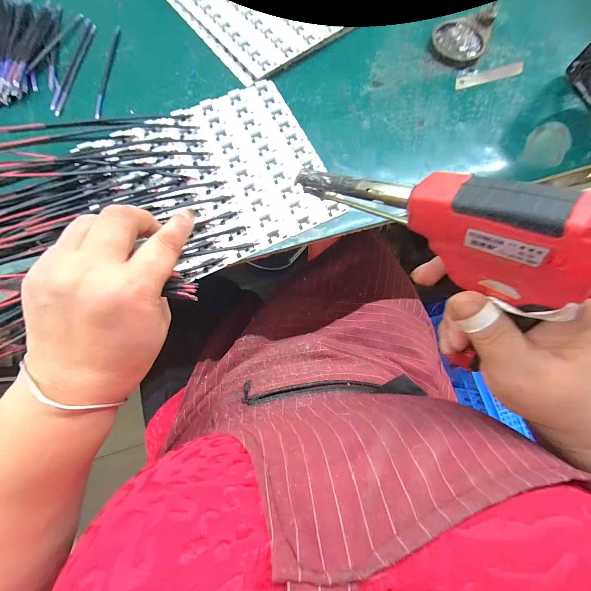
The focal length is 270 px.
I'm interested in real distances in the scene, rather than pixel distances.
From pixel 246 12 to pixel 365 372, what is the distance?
1.538 feet

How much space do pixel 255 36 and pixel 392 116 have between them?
0.649 ft

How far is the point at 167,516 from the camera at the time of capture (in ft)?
0.46

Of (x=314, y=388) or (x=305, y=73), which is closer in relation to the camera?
(x=314, y=388)

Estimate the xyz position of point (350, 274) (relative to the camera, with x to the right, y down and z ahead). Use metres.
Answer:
(0.083, -0.032, 0.405)

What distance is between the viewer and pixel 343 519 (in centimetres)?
13.1

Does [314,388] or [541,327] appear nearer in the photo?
[541,327]

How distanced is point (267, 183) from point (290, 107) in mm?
108

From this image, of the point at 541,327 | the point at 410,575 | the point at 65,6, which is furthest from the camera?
the point at 65,6

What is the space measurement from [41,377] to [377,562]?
20.8 cm

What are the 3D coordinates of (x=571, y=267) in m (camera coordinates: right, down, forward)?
(0.117, -0.012, 0.113)

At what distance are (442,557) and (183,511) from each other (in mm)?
126

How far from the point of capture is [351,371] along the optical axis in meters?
0.28

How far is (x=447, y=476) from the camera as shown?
0.14 m

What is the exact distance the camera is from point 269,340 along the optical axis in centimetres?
37.0

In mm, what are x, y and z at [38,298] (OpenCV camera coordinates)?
(-154, 2, 160)

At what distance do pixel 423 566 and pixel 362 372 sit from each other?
0.17m

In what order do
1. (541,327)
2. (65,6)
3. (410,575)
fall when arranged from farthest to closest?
(65,6), (541,327), (410,575)

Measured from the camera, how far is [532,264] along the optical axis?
0.403 feet

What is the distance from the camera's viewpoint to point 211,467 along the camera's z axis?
0.523ft

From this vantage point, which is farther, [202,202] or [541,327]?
[202,202]

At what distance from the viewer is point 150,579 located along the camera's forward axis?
11.9 centimetres

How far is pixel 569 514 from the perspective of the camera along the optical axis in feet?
0.44
